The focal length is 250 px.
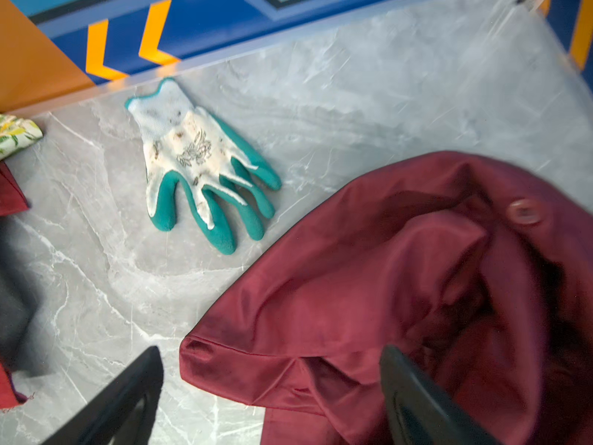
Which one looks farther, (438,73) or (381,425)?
(438,73)

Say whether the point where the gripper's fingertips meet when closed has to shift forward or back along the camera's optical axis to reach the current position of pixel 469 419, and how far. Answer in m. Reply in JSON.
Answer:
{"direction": "back", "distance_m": 0.029}

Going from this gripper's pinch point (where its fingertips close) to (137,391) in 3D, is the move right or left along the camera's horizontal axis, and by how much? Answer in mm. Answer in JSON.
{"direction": "left", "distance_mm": 39}

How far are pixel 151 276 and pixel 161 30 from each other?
0.29 metres

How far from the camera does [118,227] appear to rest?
26.0 cm

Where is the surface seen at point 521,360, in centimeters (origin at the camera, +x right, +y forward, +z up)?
(10.4, 13.0, -6.0)

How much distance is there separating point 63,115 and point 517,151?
529 mm

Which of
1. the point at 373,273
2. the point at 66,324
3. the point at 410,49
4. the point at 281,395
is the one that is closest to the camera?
the point at 373,273

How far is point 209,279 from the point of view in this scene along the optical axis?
240 millimetres

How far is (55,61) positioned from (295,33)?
0.33 m

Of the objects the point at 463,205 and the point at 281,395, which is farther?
the point at 281,395

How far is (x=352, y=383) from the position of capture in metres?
0.19

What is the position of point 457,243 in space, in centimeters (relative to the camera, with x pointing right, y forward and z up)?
(9.5, 16.0, -1.1)

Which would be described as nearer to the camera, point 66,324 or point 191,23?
point 66,324

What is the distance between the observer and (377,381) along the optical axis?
0.19m

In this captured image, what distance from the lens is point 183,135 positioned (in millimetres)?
266

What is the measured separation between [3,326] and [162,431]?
0.18 metres

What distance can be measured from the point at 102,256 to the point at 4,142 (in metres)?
0.19

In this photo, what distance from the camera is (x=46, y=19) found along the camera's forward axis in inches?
10.05

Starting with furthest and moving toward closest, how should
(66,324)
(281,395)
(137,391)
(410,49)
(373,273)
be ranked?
(410,49) → (66,324) → (281,395) → (373,273) → (137,391)

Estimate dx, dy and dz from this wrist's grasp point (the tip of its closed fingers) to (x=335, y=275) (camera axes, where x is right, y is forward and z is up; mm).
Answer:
(38, 91, 12)

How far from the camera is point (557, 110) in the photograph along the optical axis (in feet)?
0.84

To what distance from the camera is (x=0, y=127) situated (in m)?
0.30

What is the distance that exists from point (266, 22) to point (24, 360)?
457 millimetres

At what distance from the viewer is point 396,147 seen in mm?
258

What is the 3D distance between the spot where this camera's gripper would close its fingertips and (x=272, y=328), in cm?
11.3

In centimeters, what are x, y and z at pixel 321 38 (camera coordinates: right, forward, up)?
(2.9, 30.1, 21.0)
